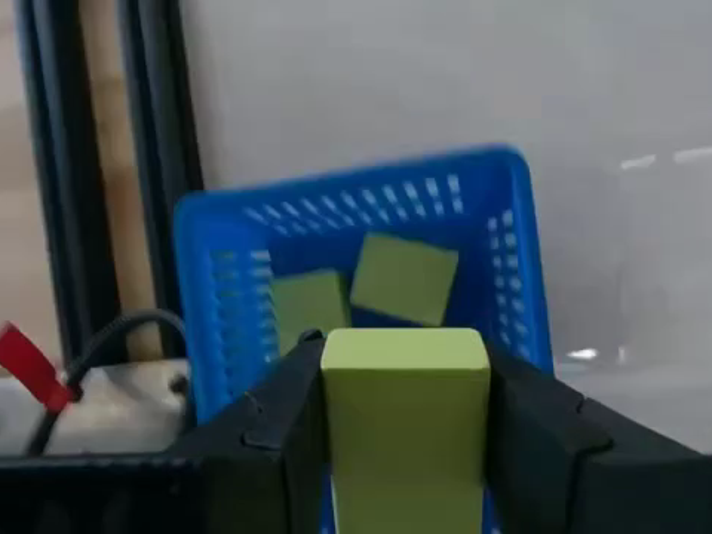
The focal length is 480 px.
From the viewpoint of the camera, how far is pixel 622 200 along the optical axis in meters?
0.182

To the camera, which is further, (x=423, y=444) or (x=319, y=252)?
(x=319, y=252)

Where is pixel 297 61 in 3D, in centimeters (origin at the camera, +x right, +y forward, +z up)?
(-2.5, 20.7, 8.8)

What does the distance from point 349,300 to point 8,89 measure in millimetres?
203

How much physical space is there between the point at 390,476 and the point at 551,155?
0.147 metres

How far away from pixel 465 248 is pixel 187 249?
102 mm

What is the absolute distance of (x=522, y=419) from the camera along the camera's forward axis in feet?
0.240

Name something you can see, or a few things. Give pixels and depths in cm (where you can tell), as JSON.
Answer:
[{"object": "blue bin", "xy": [508, 252]}, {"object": "light green block", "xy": [407, 389], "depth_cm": 8.1}]

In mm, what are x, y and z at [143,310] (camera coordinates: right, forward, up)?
(-92, 207, -19)

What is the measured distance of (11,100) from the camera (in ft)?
0.777

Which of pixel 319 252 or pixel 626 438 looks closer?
pixel 626 438

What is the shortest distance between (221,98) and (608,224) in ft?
0.559

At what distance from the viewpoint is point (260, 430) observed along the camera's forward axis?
0.208 feet

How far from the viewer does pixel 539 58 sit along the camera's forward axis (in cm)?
18.7

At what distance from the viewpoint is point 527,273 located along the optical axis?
134mm

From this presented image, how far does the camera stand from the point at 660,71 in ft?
0.585

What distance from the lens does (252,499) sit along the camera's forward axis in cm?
4.8
